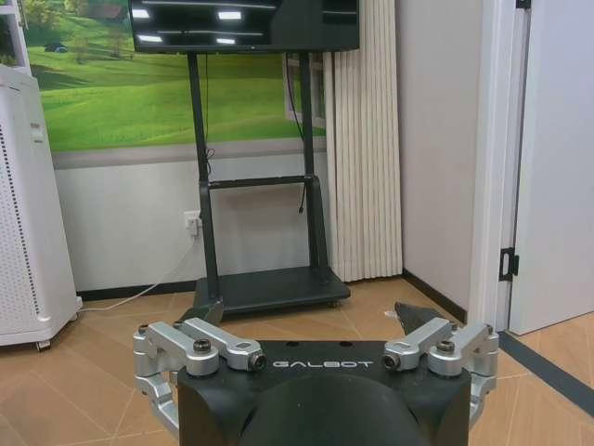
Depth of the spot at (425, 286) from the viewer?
roughly 174.8 centimeters
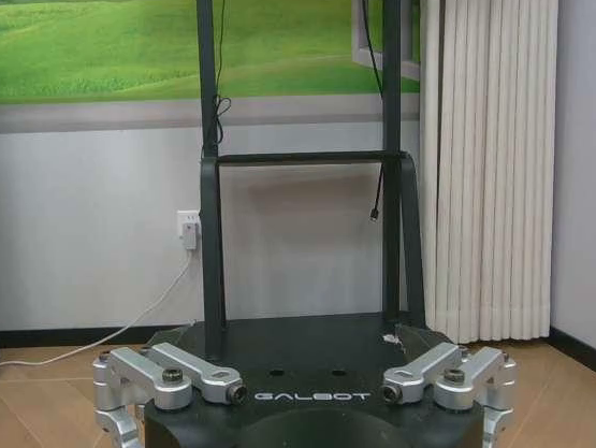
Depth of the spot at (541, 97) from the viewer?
roughly 120.8 centimeters
